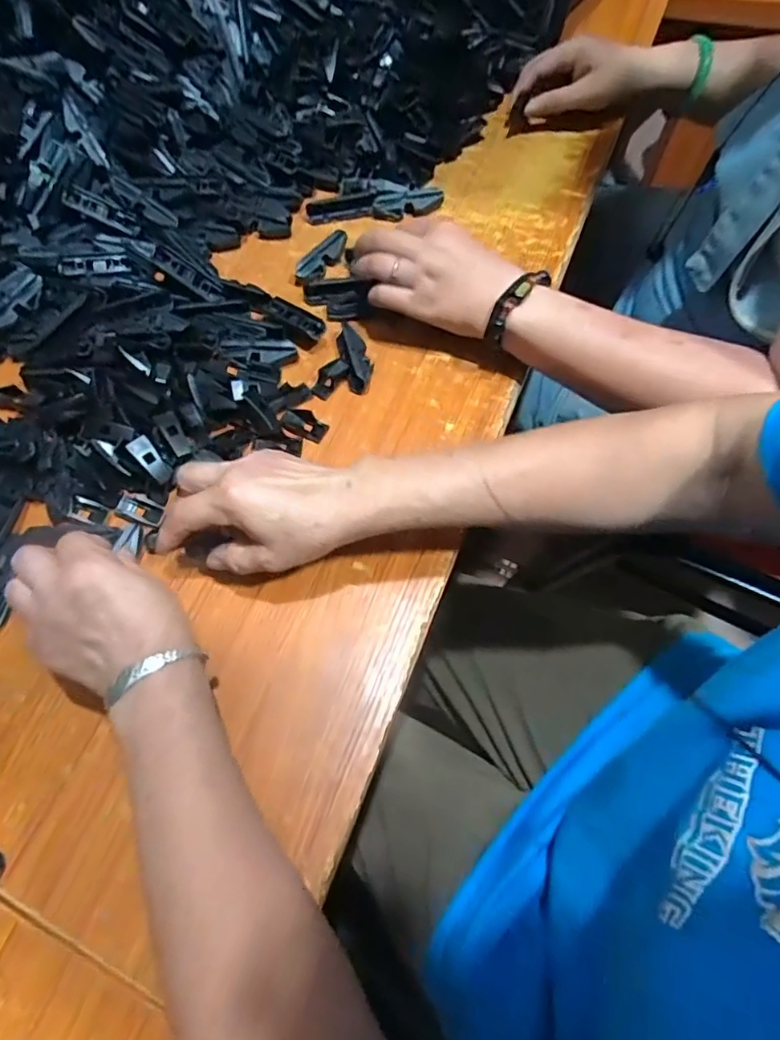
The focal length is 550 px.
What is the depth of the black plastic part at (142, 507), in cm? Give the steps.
Edges: (117, 503), (162, 517)
Physical span ≈ 3.8 cm
Span in the image = √((162 − 117)² + (517 − 503)²) = 47 px
Distance from the camera = focal length × physical span / span in the image = 550 × 3.8 / 47 = 44.5 cm
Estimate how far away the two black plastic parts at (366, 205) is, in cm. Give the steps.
Edges: (305, 206), (443, 202)
Physical span ≈ 14.4 cm
Span in the image = √((443 − 305)² + (206 − 202)²) = 138 px
Distance from the camera = focal length × physical span / span in the image = 550 × 14.4 / 138 = 57.4 cm
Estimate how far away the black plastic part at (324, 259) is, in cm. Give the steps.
Edges: (296, 280), (347, 237)
Physical span ≈ 6.7 cm
Span in the image = √((347 − 296)² + (280 − 237)²) = 67 px
Distance from the camera = focal length × physical span / span in the image = 550 × 6.7 / 67 = 55.0 cm
